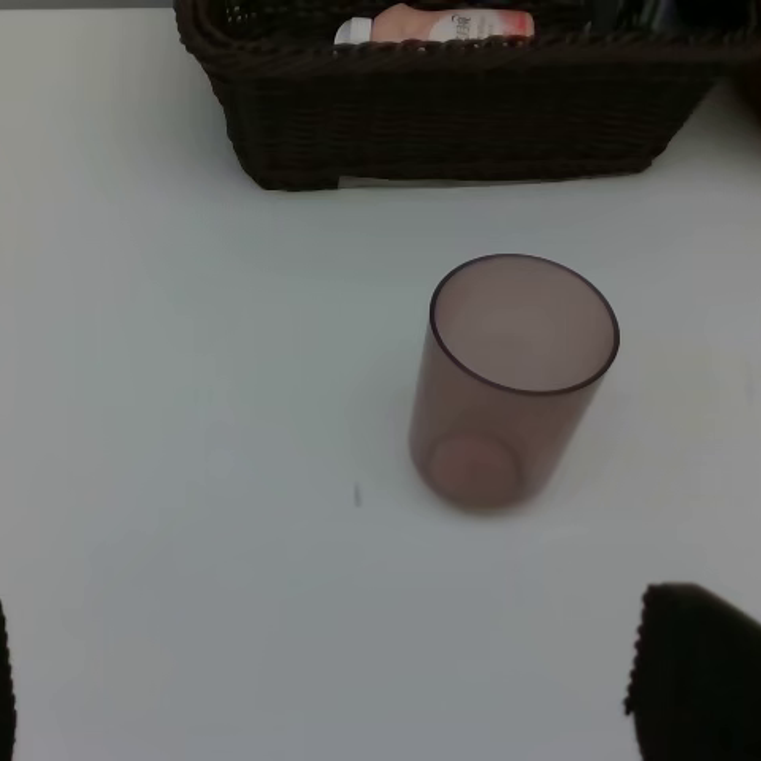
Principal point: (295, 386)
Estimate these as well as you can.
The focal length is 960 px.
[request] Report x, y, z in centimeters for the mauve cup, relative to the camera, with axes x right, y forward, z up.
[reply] 9.3, 39.5, 1.6
